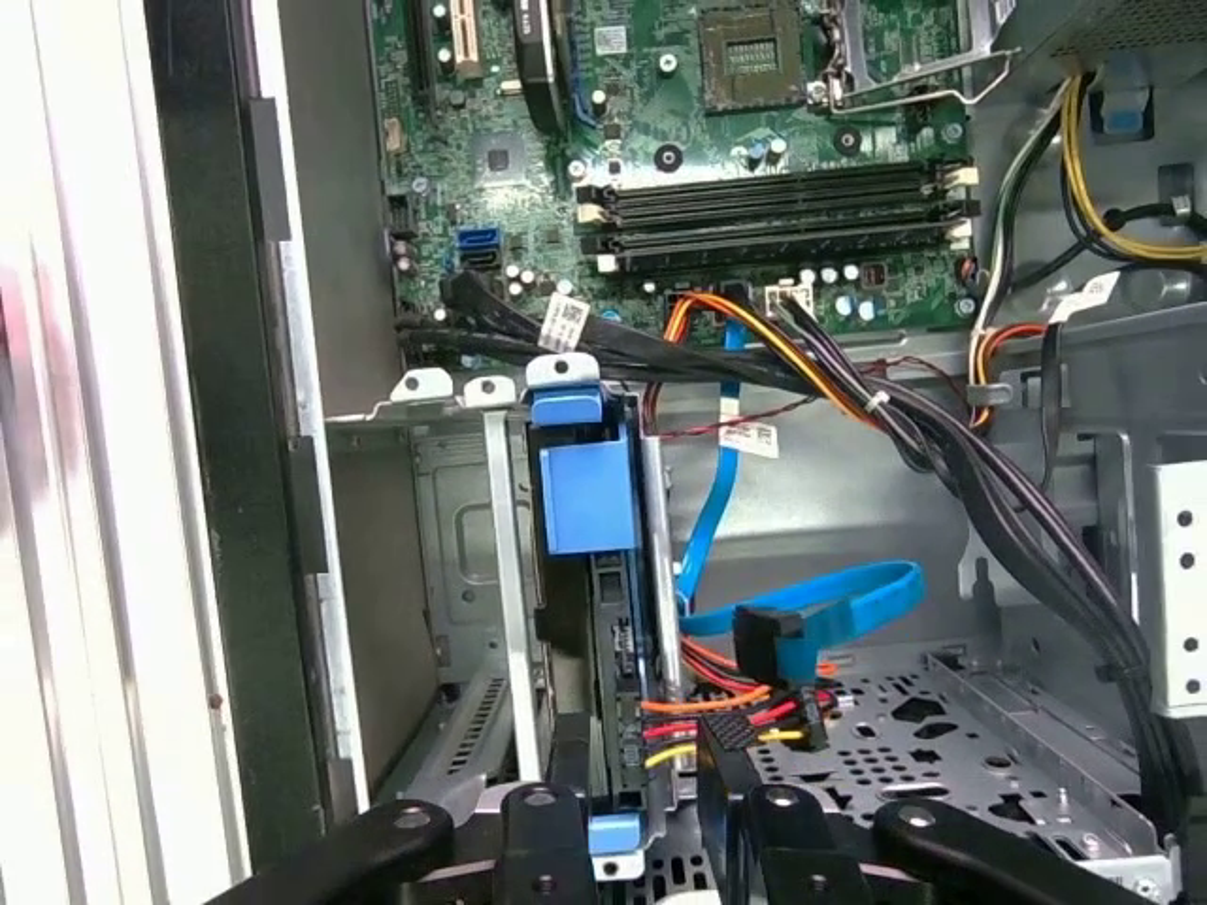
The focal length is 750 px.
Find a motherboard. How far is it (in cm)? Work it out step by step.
Pixel: (617, 155)
Endpoints: (383, 166), (970, 166)
Size in the image = 970 - 383 = 587 px
Real size ≈ 24.1 cm
Depth = focal length · real size / size in the image = 750 · 24.1 / 587 = 30.8 cm
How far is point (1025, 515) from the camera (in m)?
0.247
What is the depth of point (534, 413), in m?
0.175
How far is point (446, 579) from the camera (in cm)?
34.0
